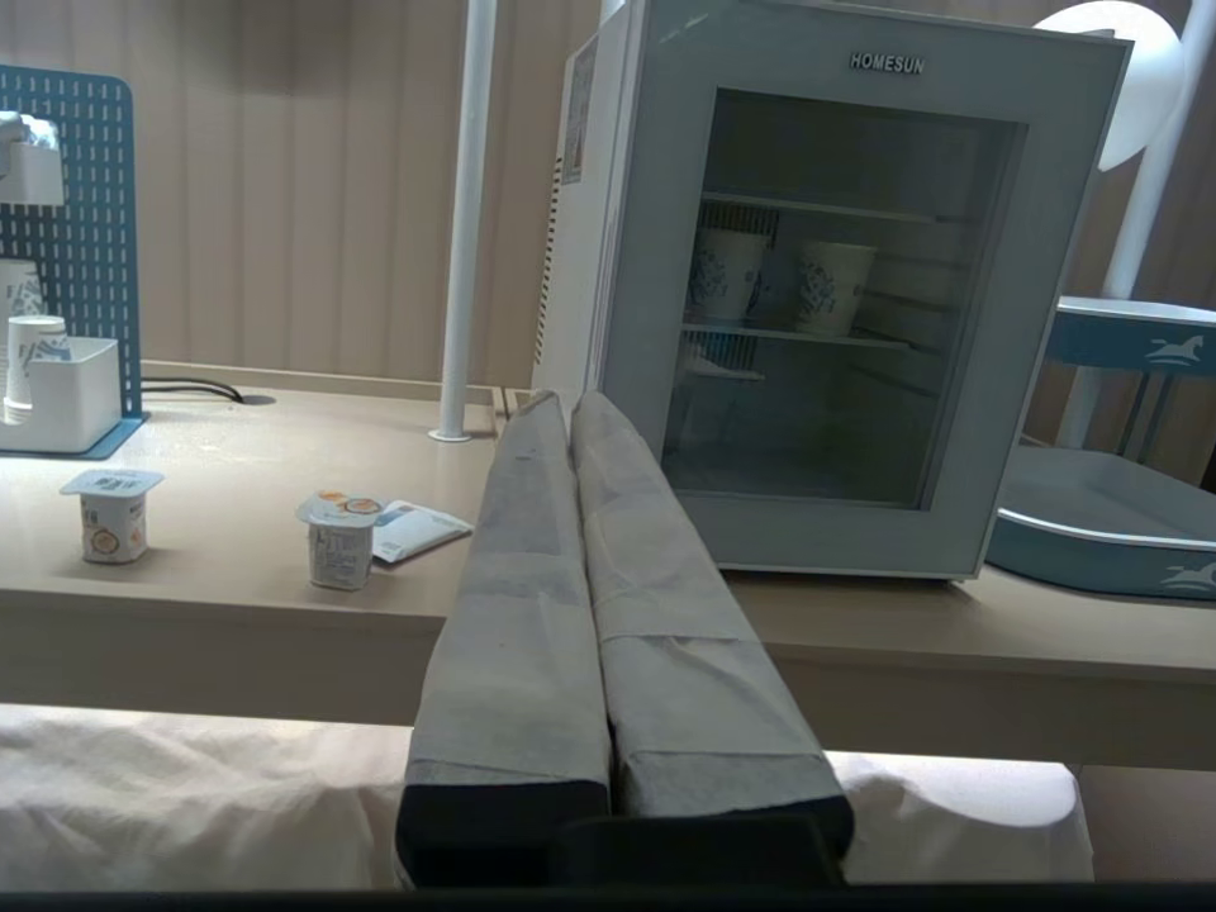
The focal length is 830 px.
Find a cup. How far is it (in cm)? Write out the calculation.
Position in the image: (835, 264)
Edges: (827, 336), (838, 243)
Apparent size = sqrt((838 - 827)**2 + (336 - 243)**2) = 94 px
Real size ~ 9.0 cm
Distance from the camera = focal length * real size / apparent size = 830 * 9.0 / 94 = 79.5 cm
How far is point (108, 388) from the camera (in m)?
0.95
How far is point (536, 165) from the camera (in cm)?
118.9
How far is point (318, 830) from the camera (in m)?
0.82
